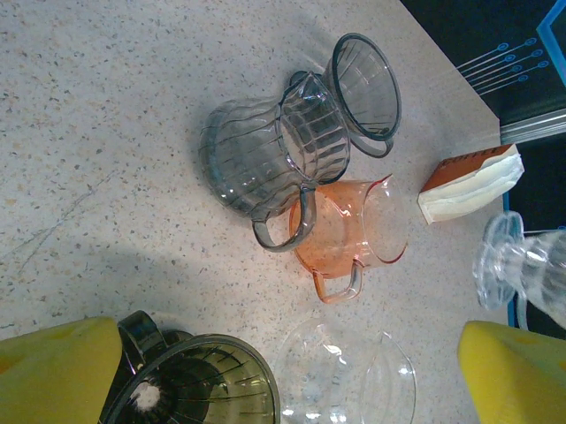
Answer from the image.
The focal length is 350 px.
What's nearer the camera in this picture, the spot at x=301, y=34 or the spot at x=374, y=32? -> Looks like the spot at x=301, y=34.
